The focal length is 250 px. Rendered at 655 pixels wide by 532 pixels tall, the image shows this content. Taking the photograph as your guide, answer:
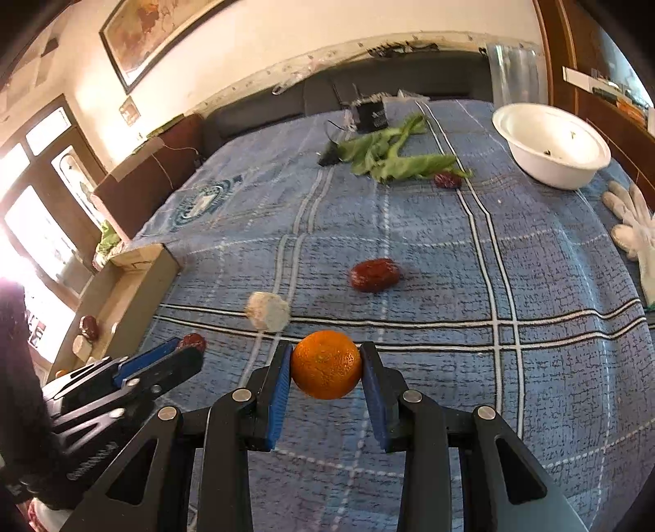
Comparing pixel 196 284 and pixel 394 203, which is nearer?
pixel 394 203

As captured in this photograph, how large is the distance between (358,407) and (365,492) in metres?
0.048

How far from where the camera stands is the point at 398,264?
0.561 ft

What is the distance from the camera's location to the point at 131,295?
26.8 cm

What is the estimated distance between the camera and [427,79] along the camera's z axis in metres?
0.769

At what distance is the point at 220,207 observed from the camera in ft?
1.112

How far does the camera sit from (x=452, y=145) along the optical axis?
261mm

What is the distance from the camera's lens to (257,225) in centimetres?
26.7

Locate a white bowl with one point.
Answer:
(553, 145)

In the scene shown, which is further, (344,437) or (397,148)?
(397,148)

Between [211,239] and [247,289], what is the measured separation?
0.083 m

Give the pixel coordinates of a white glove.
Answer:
[633,229]

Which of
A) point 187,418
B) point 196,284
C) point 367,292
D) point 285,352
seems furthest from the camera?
point 196,284

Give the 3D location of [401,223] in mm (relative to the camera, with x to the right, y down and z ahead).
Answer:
(64, -48, 195)

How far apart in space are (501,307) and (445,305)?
3.7 cm

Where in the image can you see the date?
(193, 341)

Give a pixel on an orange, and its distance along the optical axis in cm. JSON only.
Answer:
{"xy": [326, 364], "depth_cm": 10.4}

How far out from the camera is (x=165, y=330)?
20.9 centimetres

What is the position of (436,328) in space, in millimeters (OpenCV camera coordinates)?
(67, 27, 136)

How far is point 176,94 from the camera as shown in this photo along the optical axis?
1.316m

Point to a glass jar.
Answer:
[514, 76]

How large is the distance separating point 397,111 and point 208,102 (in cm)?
170.3
